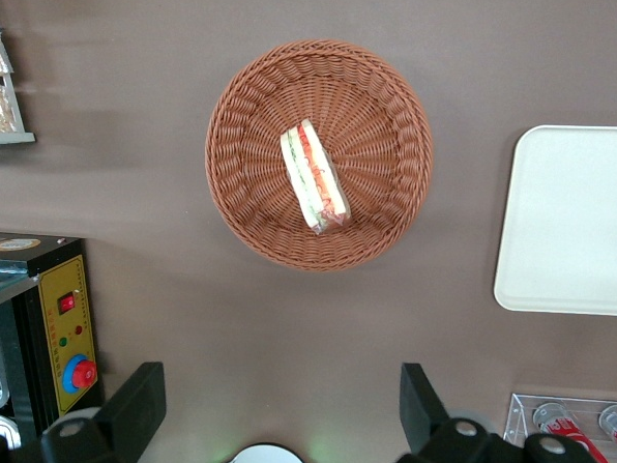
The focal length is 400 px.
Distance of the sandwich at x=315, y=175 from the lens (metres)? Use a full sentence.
The z-distance from the camera to the sandwich at x=315, y=175 is 0.483 m.
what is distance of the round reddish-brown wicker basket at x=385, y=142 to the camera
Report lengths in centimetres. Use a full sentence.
From where the picture was taken, the round reddish-brown wicker basket at x=385, y=142 is about 54.0 cm away.
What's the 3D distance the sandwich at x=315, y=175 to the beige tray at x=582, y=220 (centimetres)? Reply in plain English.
Straight-line distance, the sandwich at x=315, y=175 to the beige tray at x=582, y=220: 38.2 cm.
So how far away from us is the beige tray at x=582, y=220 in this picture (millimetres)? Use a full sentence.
The distance between the lens and the beige tray at x=582, y=220 is 549 mm.
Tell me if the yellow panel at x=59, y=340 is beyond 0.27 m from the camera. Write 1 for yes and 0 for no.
1
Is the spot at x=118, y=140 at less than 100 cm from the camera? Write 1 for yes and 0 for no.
1
